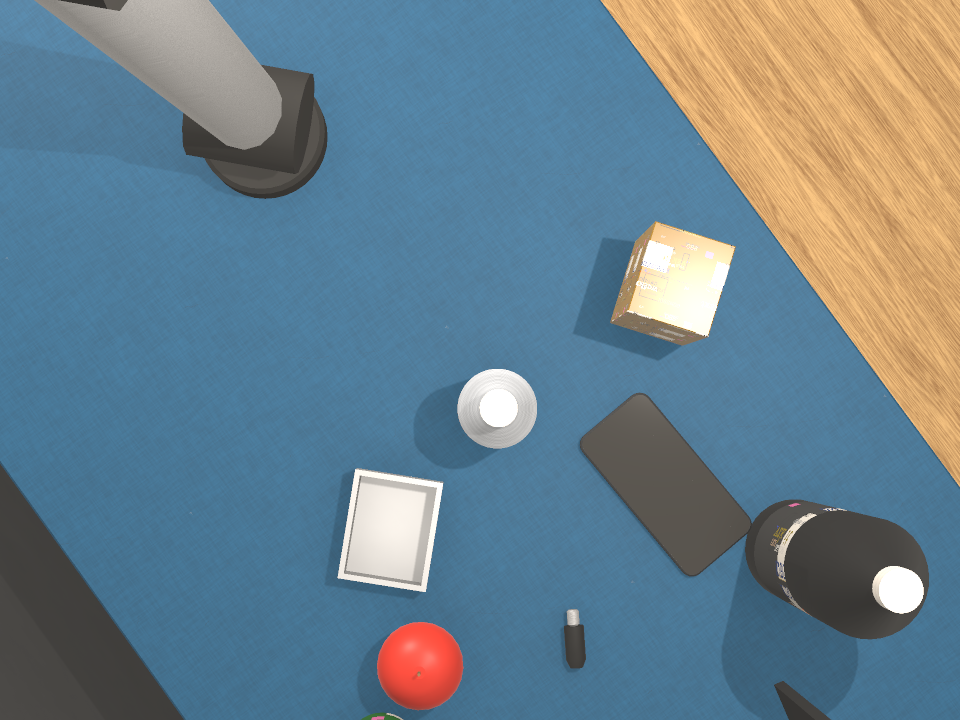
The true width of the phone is 0.075 metres.
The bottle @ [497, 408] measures 0.063 metres across.
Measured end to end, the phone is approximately 0.157 metres.
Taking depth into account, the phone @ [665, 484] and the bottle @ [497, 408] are 0.209 metres apart.
